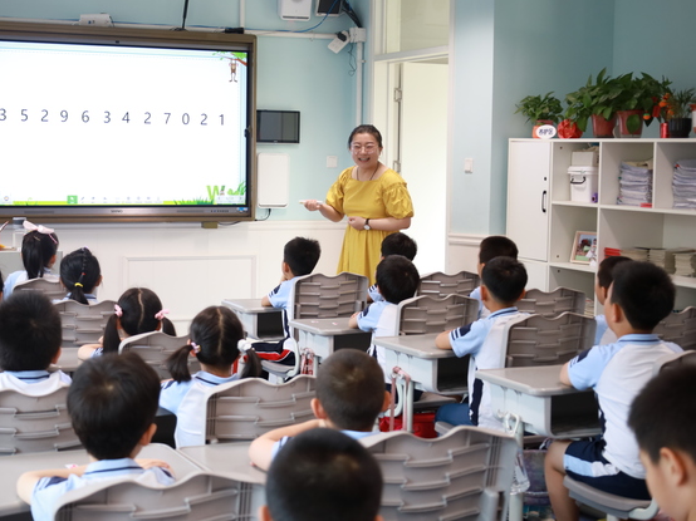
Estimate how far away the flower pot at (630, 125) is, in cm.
584.0
